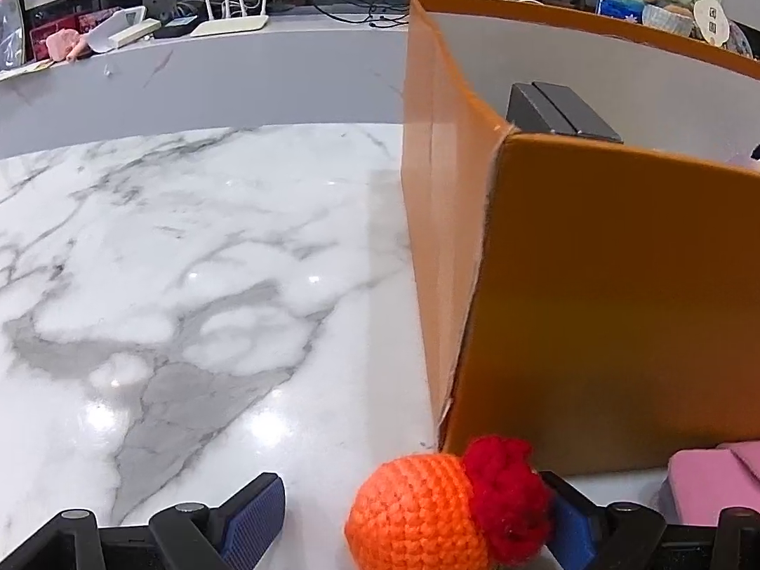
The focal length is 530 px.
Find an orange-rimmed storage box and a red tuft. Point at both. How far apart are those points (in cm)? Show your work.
Orange-rimmed storage box: at (627, 305), depth ≈ 11.4 cm
Red tuft: at (510, 505), depth ≈ 10.9 cm
Difference in the image plane ≈ 5.3 cm
Depth difference = 11.4 - 10.9 = 0.5 cm
Total distance = √(difference in the image plane² + depth difference²) = √(5.3² + 0.5²) = 5.3 cm
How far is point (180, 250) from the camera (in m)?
0.253
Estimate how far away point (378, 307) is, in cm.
22.8
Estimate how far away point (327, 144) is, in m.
0.347
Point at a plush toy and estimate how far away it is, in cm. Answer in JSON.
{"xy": [436, 524], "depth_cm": 11.1}
